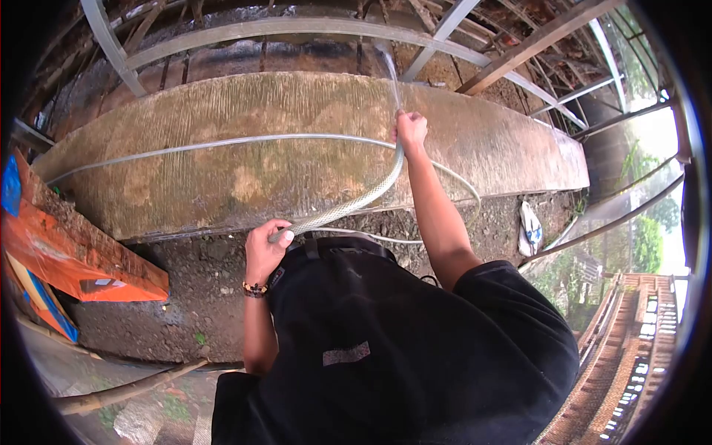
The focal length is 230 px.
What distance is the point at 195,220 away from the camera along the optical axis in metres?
0.748

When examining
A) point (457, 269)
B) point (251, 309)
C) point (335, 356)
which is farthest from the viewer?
point (251, 309)

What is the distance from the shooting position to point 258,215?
0.820 meters

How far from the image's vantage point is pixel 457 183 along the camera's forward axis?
3.558 feet

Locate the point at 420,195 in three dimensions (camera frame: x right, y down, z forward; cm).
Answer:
(13.4, -3.8, 41.6)

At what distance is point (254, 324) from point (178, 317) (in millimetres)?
1232

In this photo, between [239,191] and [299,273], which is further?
[239,191]

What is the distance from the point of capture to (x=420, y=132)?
1.467 feet

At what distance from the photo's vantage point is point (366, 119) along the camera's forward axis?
973mm

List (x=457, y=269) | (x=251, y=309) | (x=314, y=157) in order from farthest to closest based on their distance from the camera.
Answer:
(x=314, y=157)
(x=251, y=309)
(x=457, y=269)

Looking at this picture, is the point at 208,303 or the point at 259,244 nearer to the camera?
the point at 259,244

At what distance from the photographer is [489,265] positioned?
0.261 metres

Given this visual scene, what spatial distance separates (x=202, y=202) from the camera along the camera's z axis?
0.755 metres

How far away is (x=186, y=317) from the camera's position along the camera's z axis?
1064 mm

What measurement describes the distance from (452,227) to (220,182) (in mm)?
812

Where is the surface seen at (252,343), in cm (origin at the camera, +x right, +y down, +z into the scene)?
(-18.2, 24.0, 35.1)

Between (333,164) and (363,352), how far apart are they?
2.631 ft

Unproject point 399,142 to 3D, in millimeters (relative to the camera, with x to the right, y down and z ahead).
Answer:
(109, -159, 472)

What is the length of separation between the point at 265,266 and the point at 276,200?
1.625 ft

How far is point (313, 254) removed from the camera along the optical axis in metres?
0.425

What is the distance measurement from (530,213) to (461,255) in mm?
2259

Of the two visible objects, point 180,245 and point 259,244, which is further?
point 180,245

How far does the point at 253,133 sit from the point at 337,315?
819 mm
